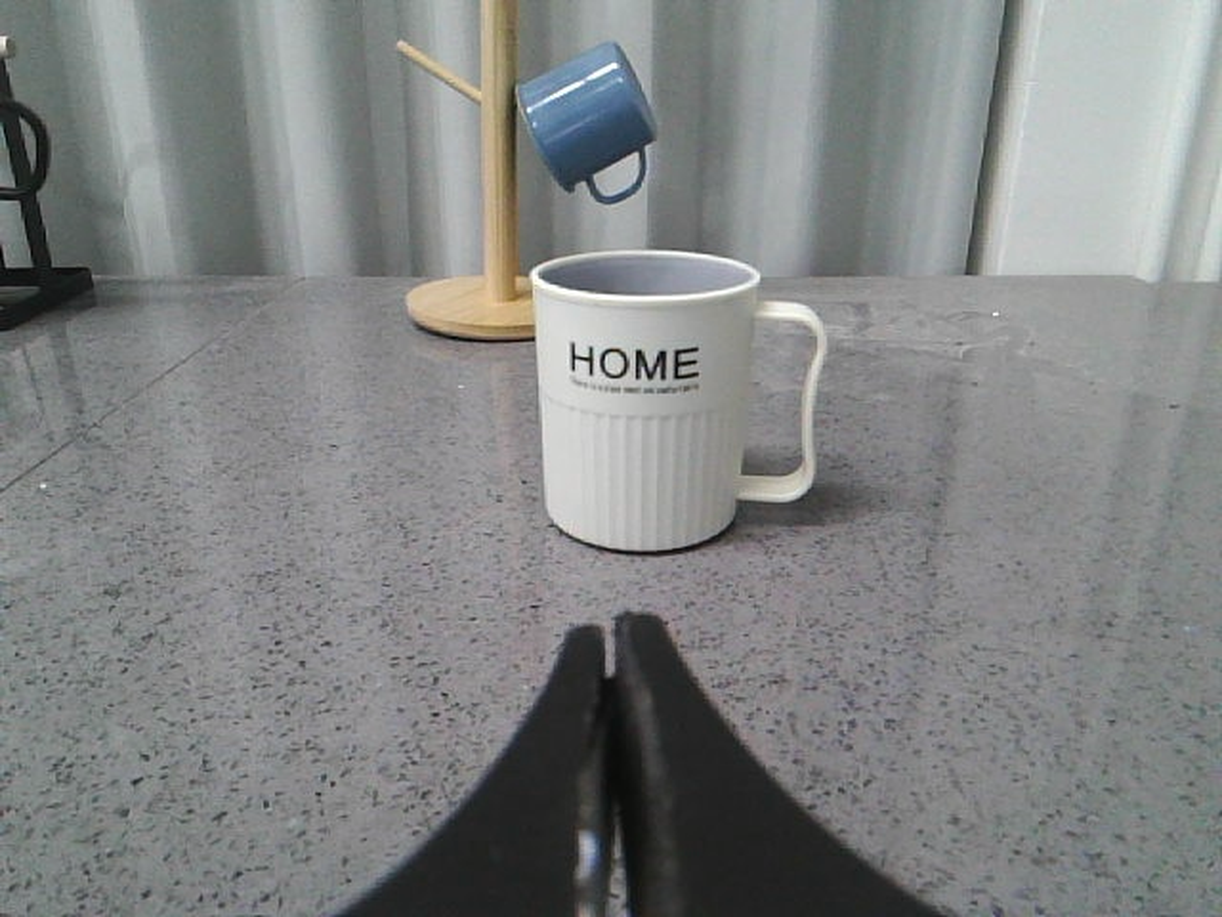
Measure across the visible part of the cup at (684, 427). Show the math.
Actual size ≈ 11.5 cm
Edge pixels: (675, 251), (691, 545)
Apparent size = √((691 − 675)² + (545 − 251)²) = 294 px
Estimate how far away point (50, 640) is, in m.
0.29
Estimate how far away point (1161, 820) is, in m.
0.23
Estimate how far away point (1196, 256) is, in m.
0.75
